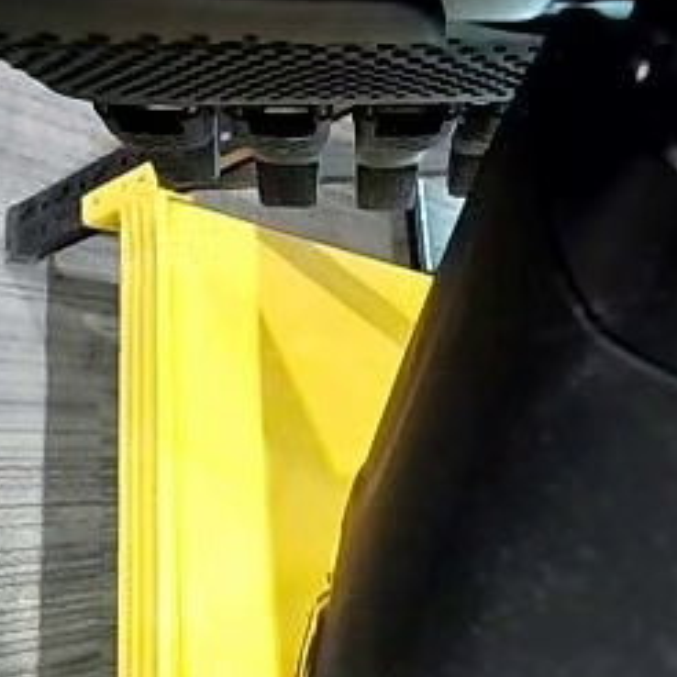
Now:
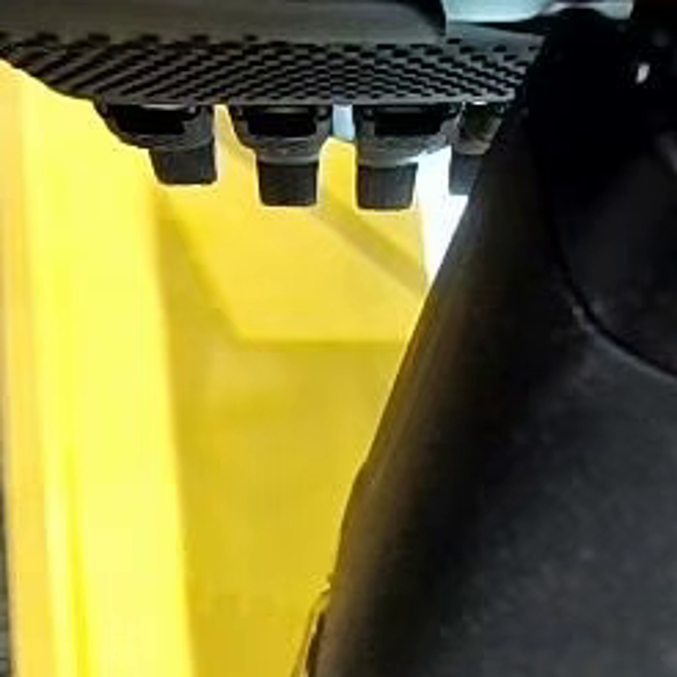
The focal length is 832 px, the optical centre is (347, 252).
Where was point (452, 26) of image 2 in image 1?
on the gripper
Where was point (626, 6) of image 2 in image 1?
on the gripper
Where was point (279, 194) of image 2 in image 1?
on the gripper
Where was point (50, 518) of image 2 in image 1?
[159, 650]
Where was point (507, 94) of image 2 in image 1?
on the gripper
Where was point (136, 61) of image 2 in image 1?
on the gripper
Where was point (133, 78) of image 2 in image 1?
on the gripper
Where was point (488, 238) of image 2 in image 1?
on the gripper
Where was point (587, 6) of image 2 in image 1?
on the gripper
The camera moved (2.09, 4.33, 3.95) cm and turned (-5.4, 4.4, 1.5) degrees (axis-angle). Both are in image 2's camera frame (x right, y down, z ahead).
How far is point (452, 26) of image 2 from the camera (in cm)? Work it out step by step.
Same point in image 1: it moves with the camera, so can't triangulate
Depth by eye: about 7.2 cm
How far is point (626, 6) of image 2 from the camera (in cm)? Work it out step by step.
Same point in image 1: it moves with the camera, so can't triangulate
Depth by eye: about 6.1 cm
